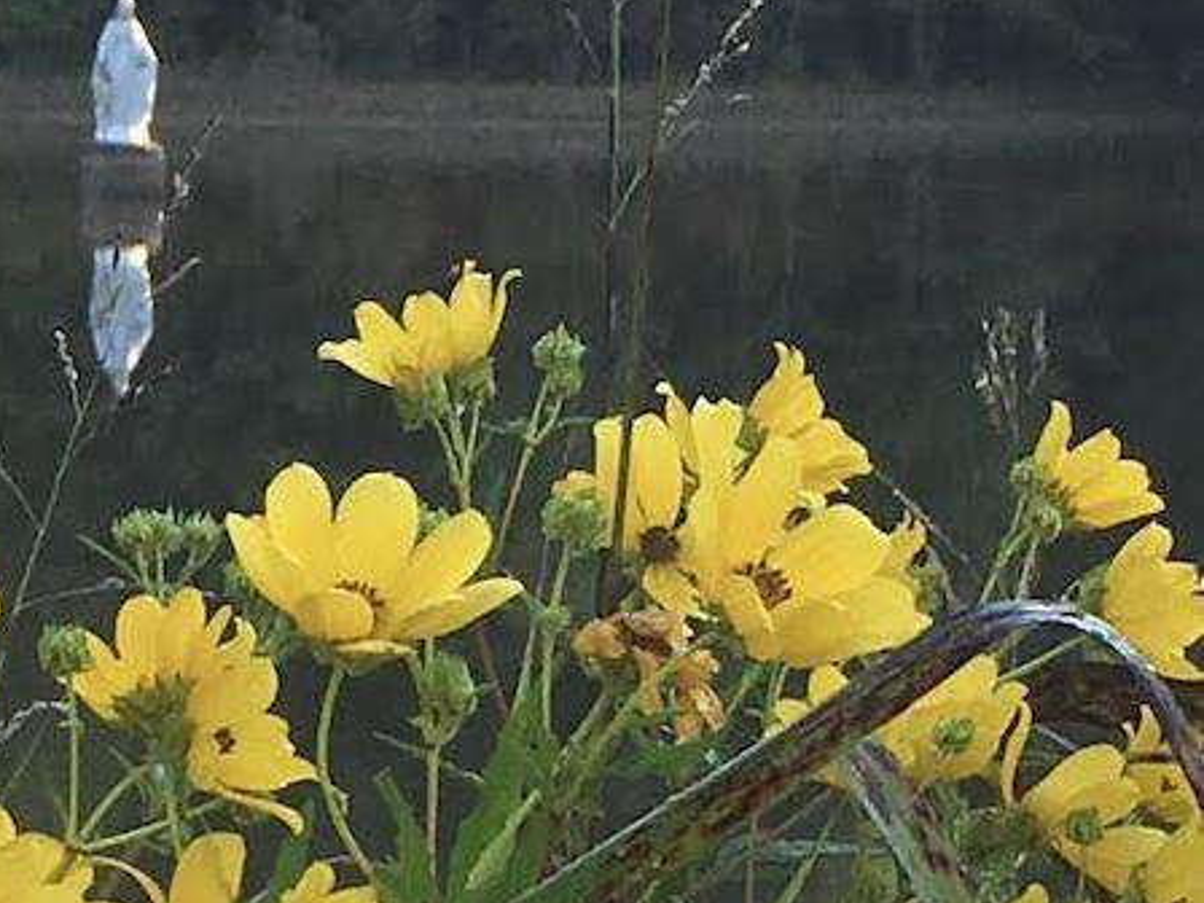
Prompt: How far does the camera sit from the yellow flower located at (x=366, y=563)? Roughly is fine.
Response: 846mm

Prompt: How long is it, the yellow flower located at (x=366, y=563)? Roughly is fine.
Response: 52mm

